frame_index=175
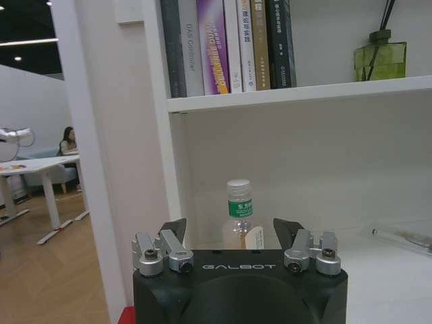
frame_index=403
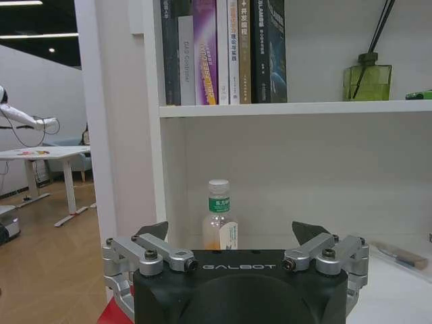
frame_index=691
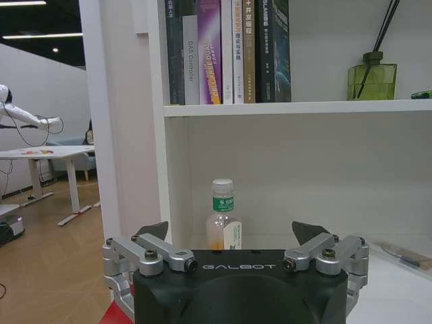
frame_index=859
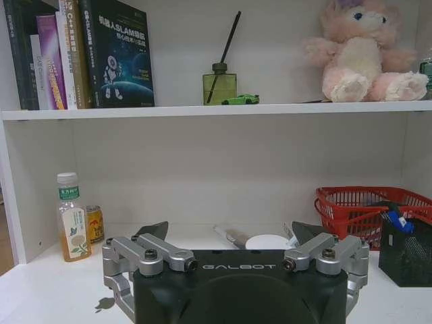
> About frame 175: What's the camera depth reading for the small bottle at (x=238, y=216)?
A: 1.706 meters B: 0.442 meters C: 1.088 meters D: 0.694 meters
B
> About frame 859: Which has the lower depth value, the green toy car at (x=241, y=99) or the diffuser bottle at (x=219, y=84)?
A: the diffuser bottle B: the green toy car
B
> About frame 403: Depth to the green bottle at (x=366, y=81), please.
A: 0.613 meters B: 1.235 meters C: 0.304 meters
A
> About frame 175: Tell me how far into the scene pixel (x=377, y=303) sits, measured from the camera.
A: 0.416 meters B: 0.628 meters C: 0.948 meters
A
